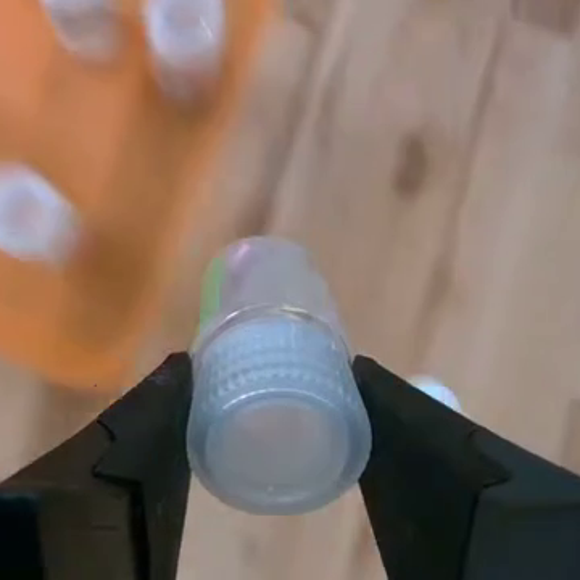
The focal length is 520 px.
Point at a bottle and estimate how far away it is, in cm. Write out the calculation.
Pixel: (277, 429)
Edge pixels: (194, 375), (352, 375)
Apparent size = 352 − 194 = 158 px
Actual size ≈ 2.7 cm
Distance = focal length × actual size / apparent size = 520 × 2.7 / 158 = 8.9 cm
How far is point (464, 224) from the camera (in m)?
0.281
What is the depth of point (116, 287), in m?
0.264
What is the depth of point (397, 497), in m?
0.080
